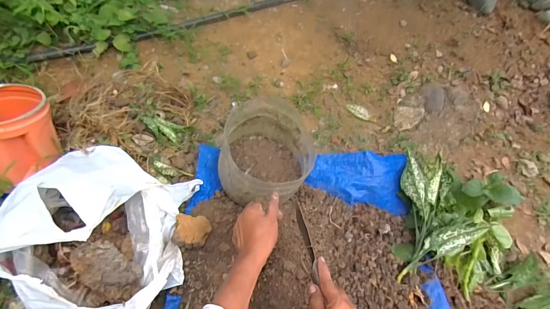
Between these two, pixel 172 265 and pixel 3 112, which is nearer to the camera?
pixel 172 265

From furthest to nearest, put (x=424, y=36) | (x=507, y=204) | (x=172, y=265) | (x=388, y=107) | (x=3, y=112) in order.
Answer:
1. (x=424, y=36)
2. (x=388, y=107)
3. (x=507, y=204)
4. (x=3, y=112)
5. (x=172, y=265)

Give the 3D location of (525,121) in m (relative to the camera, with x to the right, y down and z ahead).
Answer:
(0.734, -0.096, 0.920)

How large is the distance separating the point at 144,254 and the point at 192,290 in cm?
11.9

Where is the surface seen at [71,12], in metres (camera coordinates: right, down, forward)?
(-0.517, -0.362, 0.763)

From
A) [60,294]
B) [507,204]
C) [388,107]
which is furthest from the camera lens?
[388,107]

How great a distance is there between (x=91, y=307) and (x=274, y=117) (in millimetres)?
488

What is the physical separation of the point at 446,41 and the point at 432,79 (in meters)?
0.16

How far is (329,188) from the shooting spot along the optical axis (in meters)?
0.73

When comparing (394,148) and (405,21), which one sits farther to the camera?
(405,21)

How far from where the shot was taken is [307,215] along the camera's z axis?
26.82 inches

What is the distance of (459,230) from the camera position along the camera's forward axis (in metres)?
0.62

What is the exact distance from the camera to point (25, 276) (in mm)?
448

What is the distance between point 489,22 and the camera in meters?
1.04

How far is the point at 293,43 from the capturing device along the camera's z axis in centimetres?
92.7

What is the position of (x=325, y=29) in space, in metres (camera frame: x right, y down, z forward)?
(0.157, -0.386, 0.954)

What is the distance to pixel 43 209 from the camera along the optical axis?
0.45 meters

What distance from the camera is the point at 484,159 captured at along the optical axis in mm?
865

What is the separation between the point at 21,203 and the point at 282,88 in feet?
2.11

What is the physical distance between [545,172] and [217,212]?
0.89 meters

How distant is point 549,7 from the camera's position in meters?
1.04

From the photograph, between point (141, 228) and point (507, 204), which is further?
point (507, 204)

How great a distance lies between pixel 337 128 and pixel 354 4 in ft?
1.52
